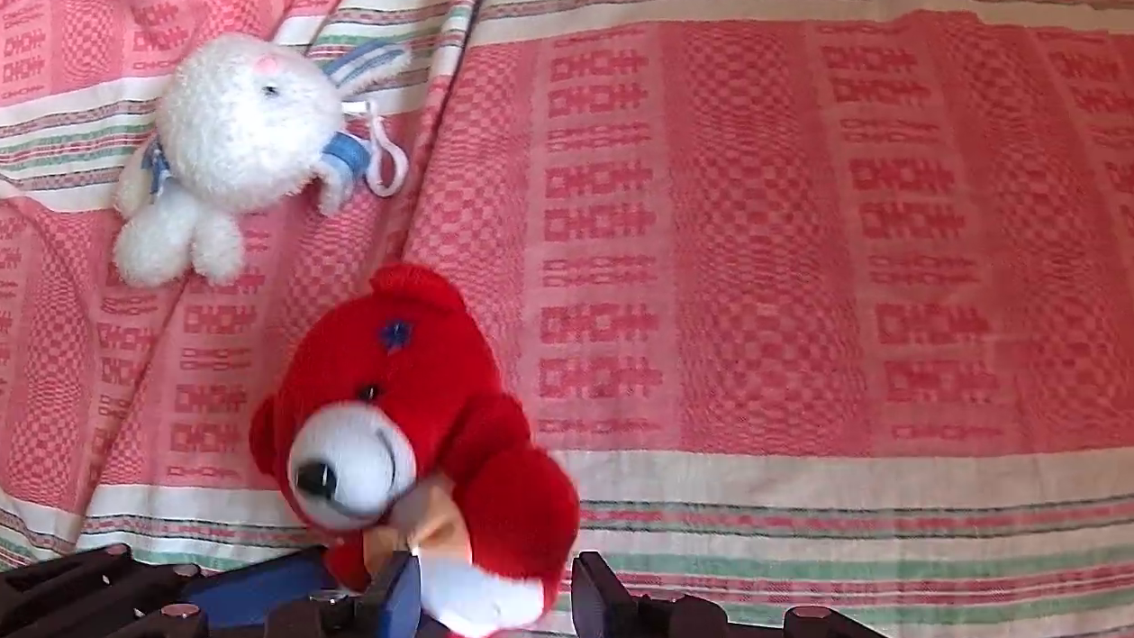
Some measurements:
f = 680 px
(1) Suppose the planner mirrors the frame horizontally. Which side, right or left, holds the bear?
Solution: right
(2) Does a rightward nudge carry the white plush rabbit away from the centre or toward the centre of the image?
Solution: toward the centre
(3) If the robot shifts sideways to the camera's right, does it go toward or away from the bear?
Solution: away from
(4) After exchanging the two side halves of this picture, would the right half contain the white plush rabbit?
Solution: yes
